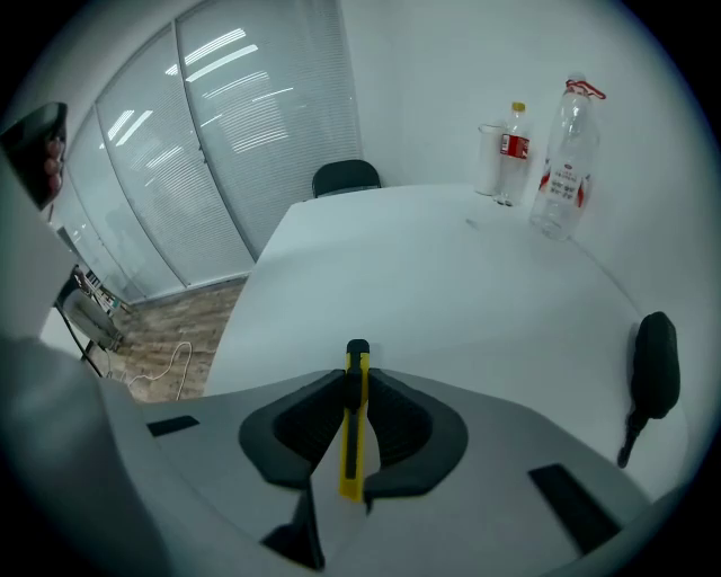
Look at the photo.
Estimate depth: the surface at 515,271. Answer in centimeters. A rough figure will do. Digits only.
18

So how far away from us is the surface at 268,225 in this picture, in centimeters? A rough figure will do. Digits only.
129

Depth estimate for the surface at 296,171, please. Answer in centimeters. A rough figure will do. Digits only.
104

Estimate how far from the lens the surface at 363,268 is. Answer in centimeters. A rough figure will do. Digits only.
22

